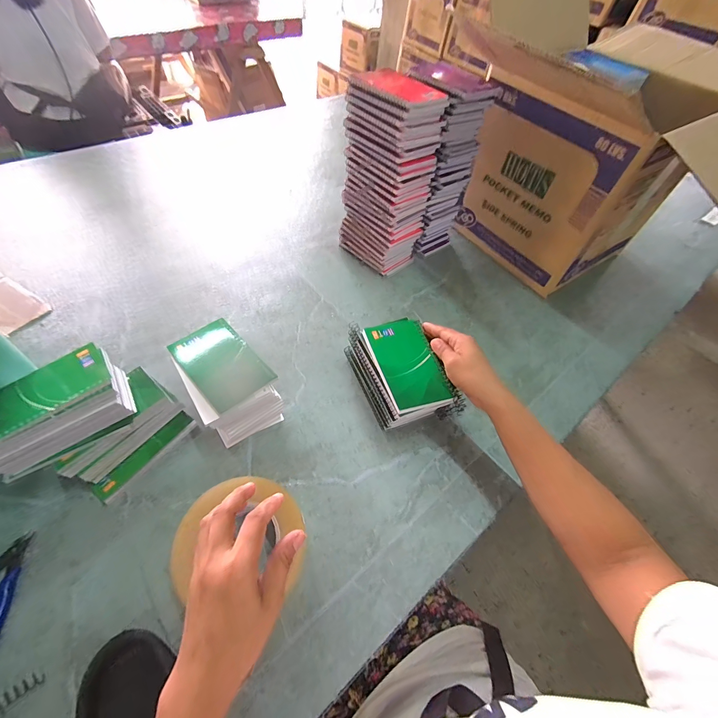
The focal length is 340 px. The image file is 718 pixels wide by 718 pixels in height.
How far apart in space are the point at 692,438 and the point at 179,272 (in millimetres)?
2204

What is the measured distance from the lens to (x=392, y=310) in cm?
63.0

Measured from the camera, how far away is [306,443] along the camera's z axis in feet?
1.550

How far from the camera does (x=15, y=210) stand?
759mm

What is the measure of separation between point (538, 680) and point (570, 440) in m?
0.928

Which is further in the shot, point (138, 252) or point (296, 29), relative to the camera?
point (296, 29)

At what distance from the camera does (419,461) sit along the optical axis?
471 mm

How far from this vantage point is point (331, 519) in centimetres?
42.2

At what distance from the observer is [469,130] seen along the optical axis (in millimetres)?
586

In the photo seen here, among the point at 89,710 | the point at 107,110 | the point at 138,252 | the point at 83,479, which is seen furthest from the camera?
the point at 107,110

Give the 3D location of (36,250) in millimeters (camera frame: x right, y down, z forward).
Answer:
(-649, -217, 684)

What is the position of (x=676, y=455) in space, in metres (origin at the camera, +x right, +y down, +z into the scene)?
(1.438, 0.437, 1.543)

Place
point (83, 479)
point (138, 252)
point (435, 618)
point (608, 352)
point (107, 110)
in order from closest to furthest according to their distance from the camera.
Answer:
1. point (83, 479)
2. point (435, 618)
3. point (608, 352)
4. point (138, 252)
5. point (107, 110)

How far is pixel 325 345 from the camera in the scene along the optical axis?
57.7 cm

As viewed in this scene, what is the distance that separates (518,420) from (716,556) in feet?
6.012

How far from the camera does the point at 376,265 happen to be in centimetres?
67.3

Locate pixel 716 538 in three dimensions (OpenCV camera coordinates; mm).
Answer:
(1523, 763, 1450)

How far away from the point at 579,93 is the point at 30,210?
3.555 feet

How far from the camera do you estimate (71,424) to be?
1.247 ft

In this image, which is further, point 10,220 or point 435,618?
point 10,220

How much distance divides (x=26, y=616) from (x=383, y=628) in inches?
14.61

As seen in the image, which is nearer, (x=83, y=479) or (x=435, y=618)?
(x=83, y=479)

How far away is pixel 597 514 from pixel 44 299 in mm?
857
